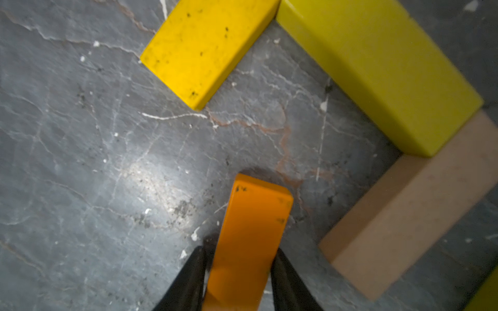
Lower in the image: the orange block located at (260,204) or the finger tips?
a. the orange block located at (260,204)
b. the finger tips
b.
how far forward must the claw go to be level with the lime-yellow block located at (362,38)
2.0 centimetres.
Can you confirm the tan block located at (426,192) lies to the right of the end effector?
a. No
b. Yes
b.
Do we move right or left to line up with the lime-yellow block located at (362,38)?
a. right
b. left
a.
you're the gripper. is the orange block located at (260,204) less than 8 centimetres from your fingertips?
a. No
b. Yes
b.
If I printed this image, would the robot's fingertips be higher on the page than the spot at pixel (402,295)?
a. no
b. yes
b.
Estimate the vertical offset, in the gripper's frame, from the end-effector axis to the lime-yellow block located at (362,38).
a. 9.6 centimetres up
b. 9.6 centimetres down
a.
